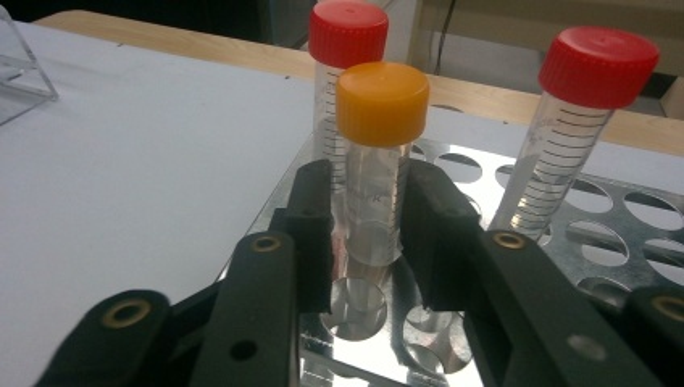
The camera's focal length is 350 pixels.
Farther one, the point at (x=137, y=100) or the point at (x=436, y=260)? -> point at (x=137, y=100)
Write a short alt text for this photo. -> A black gripper holds a capped clear plastic tube over a metal rack on a white table.
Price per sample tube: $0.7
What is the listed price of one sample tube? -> One sample tube is listed at $0.7.
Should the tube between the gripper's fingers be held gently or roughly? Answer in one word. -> Gently
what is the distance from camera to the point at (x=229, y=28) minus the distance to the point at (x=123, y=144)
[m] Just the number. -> 1.079
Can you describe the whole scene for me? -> Black gripper fingers surround a clear plastic tube with a yellow-orange cap, above a shiny metal rack with round holes. Two more clear tubes with red caps stand behind it. The rack is on a white surface, and part of a clear plastic object shows at the left edge.
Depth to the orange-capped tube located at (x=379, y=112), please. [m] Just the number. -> 0.070
